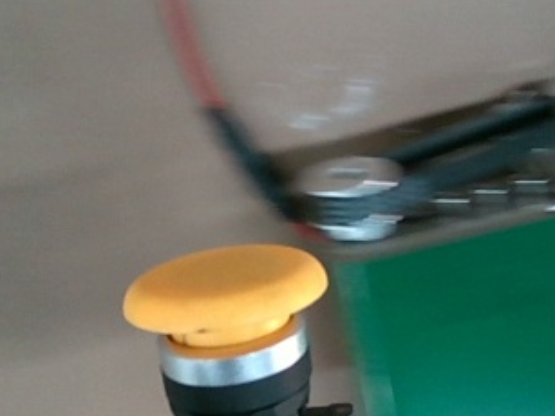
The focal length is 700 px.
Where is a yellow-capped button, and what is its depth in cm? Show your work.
Location: (225, 297)
Edges: (124, 316), (326, 276)
Size in pixels = √((326 - 124)² + (316 - 276)²) = 206 px
Actual size ≈ 3.9 cm
Distance = focal length × actual size / size in pixels = 700 × 3.9 / 206 = 13.3 cm
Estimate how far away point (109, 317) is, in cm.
31.1
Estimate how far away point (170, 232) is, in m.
0.298
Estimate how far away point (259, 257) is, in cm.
14.3
